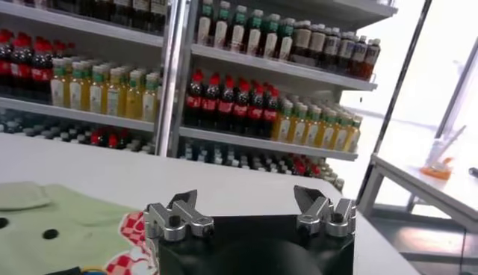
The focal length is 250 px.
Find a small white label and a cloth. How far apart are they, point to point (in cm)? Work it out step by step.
Small white label: pixel (75, 87), depth ≈ 101.3 cm
Cloth: pixel (67, 230), depth ≈ 30.4 cm
Difference in the image plane ≈ 57.8 cm
Depth difference = 101.3 - 30.4 = 70.9 cm
Total distance = √(difference in the image plane² + depth difference²) = √(57.8² + 70.9²) = 91.5 cm
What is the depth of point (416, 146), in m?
2.009
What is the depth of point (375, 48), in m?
1.149
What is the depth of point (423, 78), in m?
1.818
